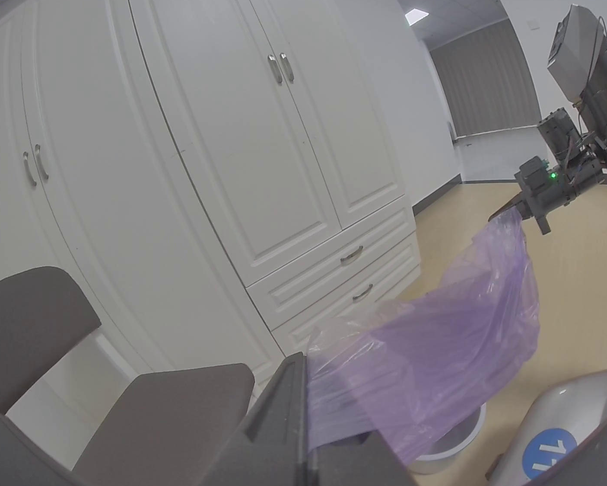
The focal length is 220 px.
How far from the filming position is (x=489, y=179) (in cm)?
185.0

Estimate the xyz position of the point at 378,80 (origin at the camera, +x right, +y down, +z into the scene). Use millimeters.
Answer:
(587, -1279, 1476)

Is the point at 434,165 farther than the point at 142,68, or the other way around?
the point at 434,165

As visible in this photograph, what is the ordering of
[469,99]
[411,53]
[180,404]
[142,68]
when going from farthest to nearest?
[469,99] > [411,53] > [142,68] > [180,404]

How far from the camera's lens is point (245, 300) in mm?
682

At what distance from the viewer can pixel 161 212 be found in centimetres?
54.2

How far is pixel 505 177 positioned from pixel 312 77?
2.281m

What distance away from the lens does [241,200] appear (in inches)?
25.14

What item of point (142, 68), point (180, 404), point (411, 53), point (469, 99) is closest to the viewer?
point (180, 404)

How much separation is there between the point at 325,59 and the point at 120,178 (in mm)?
790

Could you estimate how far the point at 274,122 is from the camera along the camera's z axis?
0.647 meters

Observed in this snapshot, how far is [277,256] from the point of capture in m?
0.713

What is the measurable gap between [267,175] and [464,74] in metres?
6.843

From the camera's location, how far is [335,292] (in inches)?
33.02

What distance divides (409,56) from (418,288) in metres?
2.127

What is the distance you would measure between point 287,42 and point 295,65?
0.095 m

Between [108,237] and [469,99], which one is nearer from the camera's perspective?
[108,237]

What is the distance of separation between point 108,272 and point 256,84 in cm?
70.1

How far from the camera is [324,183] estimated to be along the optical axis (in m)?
0.756

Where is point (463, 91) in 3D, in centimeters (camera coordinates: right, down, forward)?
(416.5, -395.8, 434.8)

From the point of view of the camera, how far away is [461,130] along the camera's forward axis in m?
4.914

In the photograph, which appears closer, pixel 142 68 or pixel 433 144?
pixel 142 68

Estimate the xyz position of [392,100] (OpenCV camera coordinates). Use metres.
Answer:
(0.725, -1.160, 1.566)
